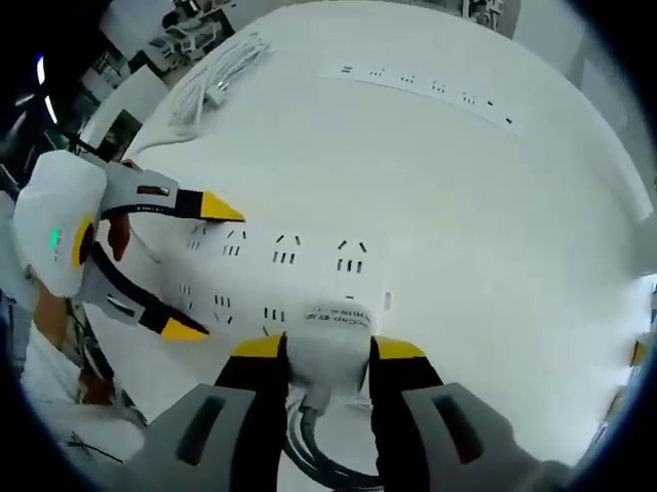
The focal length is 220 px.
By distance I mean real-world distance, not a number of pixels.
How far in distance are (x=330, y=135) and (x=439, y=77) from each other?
0.637 ft

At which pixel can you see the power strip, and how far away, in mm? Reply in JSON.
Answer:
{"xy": [298, 277], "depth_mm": 138}

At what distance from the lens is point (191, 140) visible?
9.62 inches

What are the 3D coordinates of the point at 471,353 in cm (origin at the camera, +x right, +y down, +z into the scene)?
(11.5, 8.7, 13.0)

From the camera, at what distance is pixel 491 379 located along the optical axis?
0.119 metres

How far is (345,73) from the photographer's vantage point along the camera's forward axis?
22.4 centimetres

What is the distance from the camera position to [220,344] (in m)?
0.167

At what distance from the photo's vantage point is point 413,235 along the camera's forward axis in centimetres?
16.2

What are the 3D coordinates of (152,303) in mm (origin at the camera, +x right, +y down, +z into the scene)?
(-136, 46, 123)

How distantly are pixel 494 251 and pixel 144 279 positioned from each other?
1.267 ft

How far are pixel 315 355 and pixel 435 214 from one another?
0.466ft

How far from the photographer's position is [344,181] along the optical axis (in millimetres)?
183

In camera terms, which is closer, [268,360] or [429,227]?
[268,360]

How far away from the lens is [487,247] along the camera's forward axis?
0.485ft

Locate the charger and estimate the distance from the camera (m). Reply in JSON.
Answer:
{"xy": [326, 349], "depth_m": 0.084}

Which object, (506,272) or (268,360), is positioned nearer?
(268,360)

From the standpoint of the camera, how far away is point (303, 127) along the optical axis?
0.680ft

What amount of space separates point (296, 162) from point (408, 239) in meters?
0.125

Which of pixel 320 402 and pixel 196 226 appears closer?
pixel 320 402
